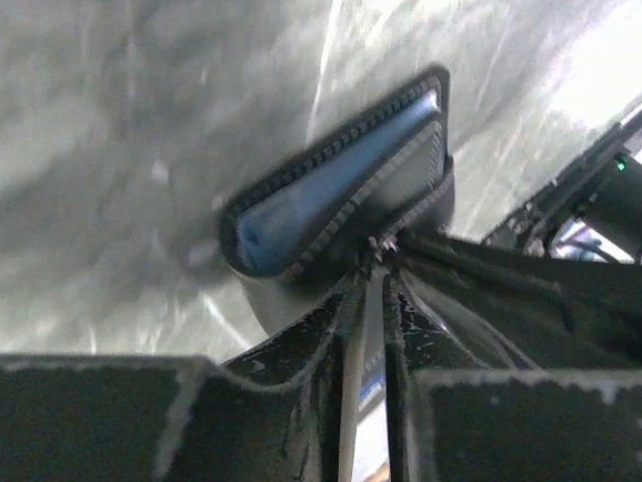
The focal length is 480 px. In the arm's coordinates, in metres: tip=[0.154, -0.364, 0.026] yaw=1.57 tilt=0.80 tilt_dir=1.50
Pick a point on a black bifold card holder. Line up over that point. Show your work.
Black bifold card holder: at (364, 188)
Going straight down, the gripper lands at: (332, 237)
Offset right in the image ≈ 0.006 m
Offset up in the image ≈ 0.029 m
Image right, in the arm's axes = (cos(yaw), sin(yaw)) = (cos(1.57), sin(1.57)) = (0.001, 1.000)
Image up, in the arm's axes = (-sin(yaw), cos(yaw)) = (-1.000, 0.001)
Move = offset right * image right + offset up * image up = 0.006 * (0.001, 1.000) + 0.029 * (-1.000, 0.001) = (-0.029, 0.006) m
Goal = tip + move = (0.154, -0.364) + (-0.029, 0.006) = (0.125, -0.358) m
Distance to move = sqrt((-0.029)^2 + 0.006^2) = 0.030 m
Lined up before the move (within 0.02 m)? 0.030 >= 0.02, so no
